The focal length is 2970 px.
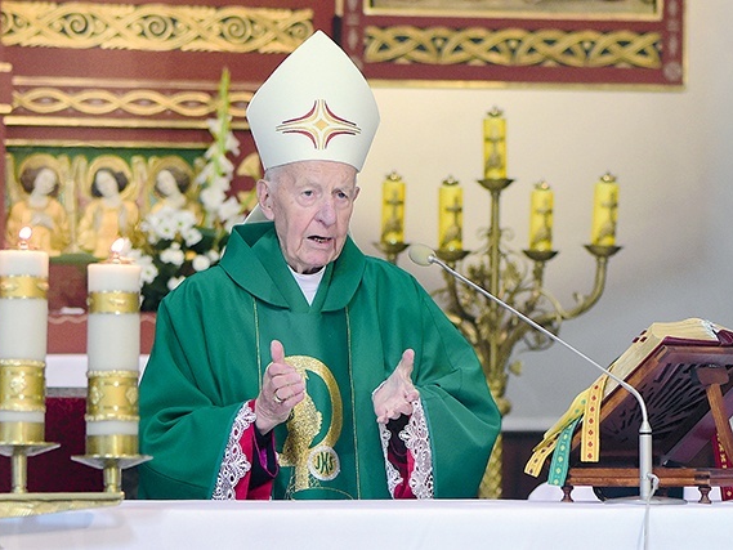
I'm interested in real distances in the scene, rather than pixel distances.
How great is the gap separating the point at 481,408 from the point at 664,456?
59cm

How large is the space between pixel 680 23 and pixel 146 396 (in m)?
5.20

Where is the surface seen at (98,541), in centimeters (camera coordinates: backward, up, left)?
(-494, -44, 45)

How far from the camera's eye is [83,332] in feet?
30.7

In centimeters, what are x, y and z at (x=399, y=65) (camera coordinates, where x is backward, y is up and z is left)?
(-1110, 79, -13)

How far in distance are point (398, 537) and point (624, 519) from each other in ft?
1.31

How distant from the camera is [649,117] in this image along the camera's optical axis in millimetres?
11301

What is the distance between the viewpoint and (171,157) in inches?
420

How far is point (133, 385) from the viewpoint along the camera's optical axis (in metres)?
4.70

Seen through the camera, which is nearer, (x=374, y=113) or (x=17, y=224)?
(x=374, y=113)

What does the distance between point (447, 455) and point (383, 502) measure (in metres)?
1.12

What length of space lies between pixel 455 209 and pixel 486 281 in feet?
3.12

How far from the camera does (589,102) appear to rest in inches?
444

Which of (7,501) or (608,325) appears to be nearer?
(7,501)

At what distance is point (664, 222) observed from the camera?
11.3m

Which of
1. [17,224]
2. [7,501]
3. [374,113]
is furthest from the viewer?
[17,224]

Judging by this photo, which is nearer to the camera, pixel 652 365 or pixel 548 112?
pixel 652 365

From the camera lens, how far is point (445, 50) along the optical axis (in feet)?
36.6

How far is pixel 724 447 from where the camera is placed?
5.86 meters

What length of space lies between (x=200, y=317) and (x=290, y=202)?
0.34 metres

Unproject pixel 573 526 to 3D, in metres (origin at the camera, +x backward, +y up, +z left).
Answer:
(-5.13, -0.43, -0.36)

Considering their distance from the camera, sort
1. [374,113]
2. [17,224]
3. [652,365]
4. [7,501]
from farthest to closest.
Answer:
[17,224], [374,113], [652,365], [7,501]

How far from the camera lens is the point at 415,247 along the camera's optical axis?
5.72 metres
